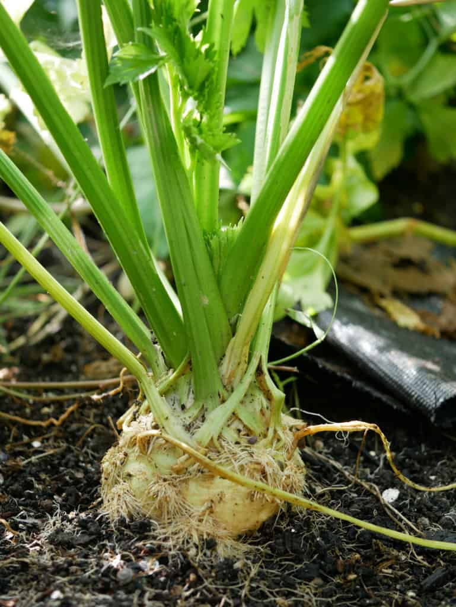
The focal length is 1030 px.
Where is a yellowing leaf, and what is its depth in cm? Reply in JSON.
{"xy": [363, 111], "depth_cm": 74.9}
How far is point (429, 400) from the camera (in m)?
0.607
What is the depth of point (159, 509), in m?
0.504
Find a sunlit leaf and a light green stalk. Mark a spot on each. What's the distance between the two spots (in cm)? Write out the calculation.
Sunlit leaf: at (133, 64), depth ≈ 46.4 cm
Light green stalk: at (277, 252), depth ≈ 50.8 cm
Difference across the image ≈ 10.7 cm
Depth difference = 50.8 − 46.4 = 4.4 cm
Distance = √(difference across the image² + depth difference²) = √(10.7² + 4.4²) = 11.6 cm
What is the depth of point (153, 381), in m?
0.522
